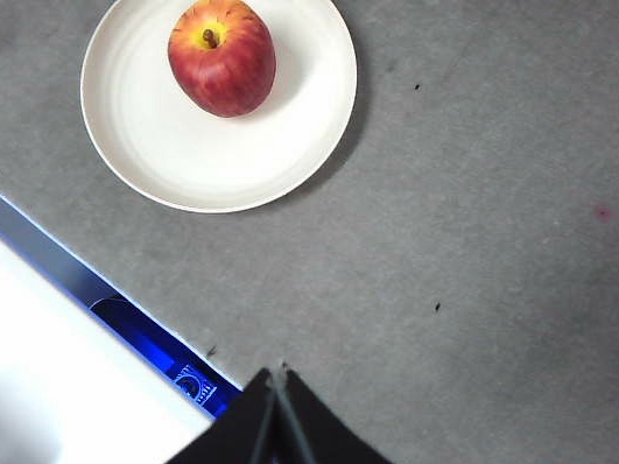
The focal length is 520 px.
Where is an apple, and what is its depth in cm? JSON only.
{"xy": [222, 53], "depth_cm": 33.8}
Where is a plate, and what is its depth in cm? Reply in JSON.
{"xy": [194, 160], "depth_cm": 39.4}
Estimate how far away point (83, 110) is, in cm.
38.7
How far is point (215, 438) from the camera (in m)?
0.091
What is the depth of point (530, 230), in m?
0.372
